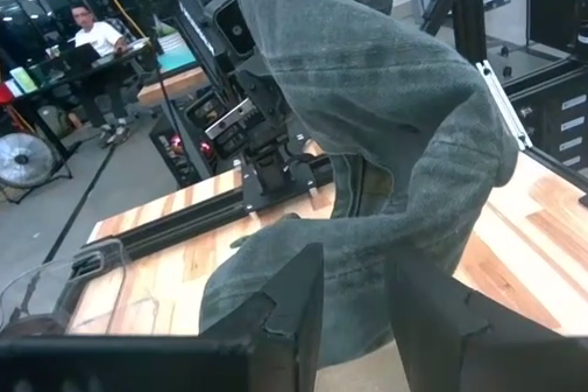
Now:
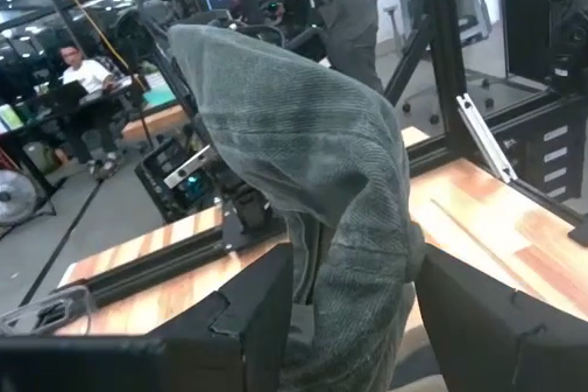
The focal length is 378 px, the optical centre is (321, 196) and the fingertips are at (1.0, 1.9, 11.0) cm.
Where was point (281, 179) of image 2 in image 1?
[345, 115]
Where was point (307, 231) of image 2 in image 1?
[353, 174]
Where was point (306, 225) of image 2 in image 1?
[352, 169]
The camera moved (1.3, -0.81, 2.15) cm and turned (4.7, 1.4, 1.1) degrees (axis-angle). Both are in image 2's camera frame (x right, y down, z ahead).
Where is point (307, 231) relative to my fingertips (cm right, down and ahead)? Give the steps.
In image 1: (353, 174)
Lens distortion: small
With the camera's turn undone = (353, 174) rotated by (-4.7, -1.4, -1.1) degrees = (344, 205)
Disparity in x = 344 - 307 = 37 px
Pixels from centre = 344 - 321 = 23 px
Depth = (focal length * move right - pixels from centre * move ahead) / disparity = (378 * 1.3 - 23 * 2.15) / 37 = (491.4 - 49.45) / 37 = 441.95 / 37 = 11.9 cm
Right of the camera = (x - centre x) * depth / focal length = (307 - 321) * 11.9 / 378 = -0.4 cm
Down from the camera = (y - centre y) * depth / focal length = (231 - 196) * 11.9 / 378 = 1.1 cm
From the fingertips = (right, down, depth) - fingertips = (-0.4, 1.1, 11.9) - (1.0, 1.9, 11.0) = (-1.4, -0.8, 0.9) cm
Between the fingers? maybe
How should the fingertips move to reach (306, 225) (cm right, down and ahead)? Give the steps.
In image 1: (352, 169)
Lens distortion: small
With the camera's turn undone = (352, 169) rotated by (-4.7, -1.4, -1.1) degrees = (342, 200)
Disparity in x = 342 - 306 = 36 px
Pixels from centre = 342 - 321 = 21 px
Depth = (focal length * move right - pixels from centre * move ahead) / disparity = (378 * 1.3 - 21 * 2.15) / 36 = (491.4 - 45.15) / 36 = 446.25 / 36 = 12.4 cm
Right of the camera = (x - centre x) * depth / focal length = (306 - 321) * 12.4 / 378 = -0.5 cm
Down from the camera = (y - centre y) * depth / focal length = (225 - 196) * 12.4 / 378 = 1.0 cm
From the fingertips = (right, down, depth) - fingertips = (-0.5, 1.0, 12.4) - (1.0, 1.9, 11.0) = (-1.5, -0.9, 1.4) cm
Between the fingers? no
